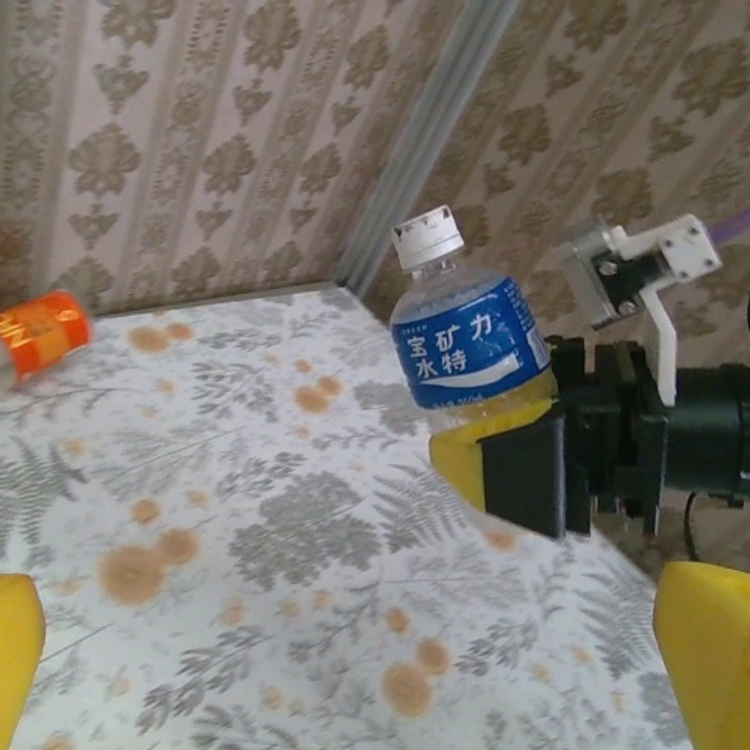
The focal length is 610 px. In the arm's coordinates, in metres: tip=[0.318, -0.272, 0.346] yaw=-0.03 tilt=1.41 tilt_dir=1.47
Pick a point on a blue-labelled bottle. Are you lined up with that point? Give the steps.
Blue-labelled bottle: pixel (471, 344)
Going straight down, the gripper lands: below the picture
Offset right in the picture ≈ 0.080 m
Offset up in the picture ≈ 0.171 m
Picture right, in the arm's axes = (cos(yaw), sin(yaw)) = (cos(-0.03), sin(-0.03)) = (1.000, -0.030)
Picture up, in the arm's axes = (-sin(yaw), cos(yaw)) = (0.030, 1.000)
Move = offset right · picture right + offset up · picture up = 0.080 · (1.000, -0.030) + 0.171 · (0.030, 1.000) = (0.085, 0.169) m
Target = tip + move = (0.318, -0.272) + (0.085, 0.169) = (0.403, -0.103) m
Distance to move = √(0.085² + 0.169²) = 0.189 m
Lined up (within 0.02 m)? 0.189 ≥ 0.02, so no
